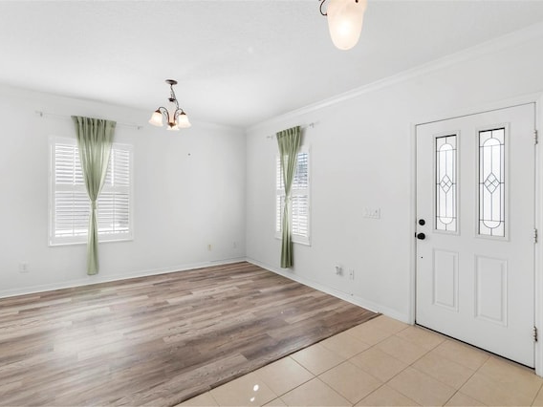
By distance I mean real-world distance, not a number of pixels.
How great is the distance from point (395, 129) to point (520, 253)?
1732mm

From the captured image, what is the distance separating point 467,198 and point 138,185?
15.6 ft

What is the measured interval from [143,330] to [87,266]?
83.3 inches

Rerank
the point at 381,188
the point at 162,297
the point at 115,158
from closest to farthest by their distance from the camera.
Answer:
the point at 381,188
the point at 162,297
the point at 115,158

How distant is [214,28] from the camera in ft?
8.06

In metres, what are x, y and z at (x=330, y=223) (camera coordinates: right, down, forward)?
(0.88, 0.29, 4.20)

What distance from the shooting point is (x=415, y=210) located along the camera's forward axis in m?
3.12

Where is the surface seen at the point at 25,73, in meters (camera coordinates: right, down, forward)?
(-2.88, -1.53, 3.52)

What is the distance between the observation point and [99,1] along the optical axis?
2187mm

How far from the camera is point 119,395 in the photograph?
2.13 metres

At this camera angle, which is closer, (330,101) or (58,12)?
(58,12)

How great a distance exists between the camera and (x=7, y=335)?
3.03 meters

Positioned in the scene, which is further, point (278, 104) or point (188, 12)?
point (278, 104)

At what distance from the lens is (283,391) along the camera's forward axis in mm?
2135

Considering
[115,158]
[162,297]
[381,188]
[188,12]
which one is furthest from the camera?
[115,158]

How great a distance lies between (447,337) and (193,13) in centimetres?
376

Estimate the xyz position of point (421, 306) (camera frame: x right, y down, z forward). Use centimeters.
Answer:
(165, 113, 308)

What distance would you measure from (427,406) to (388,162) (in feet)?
7.82

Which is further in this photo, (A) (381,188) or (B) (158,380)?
(A) (381,188)

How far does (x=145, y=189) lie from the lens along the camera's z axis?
16.6 ft

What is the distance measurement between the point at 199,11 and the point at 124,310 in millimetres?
3353

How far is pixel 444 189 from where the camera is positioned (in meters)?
2.89

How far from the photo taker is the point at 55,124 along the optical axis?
4391mm
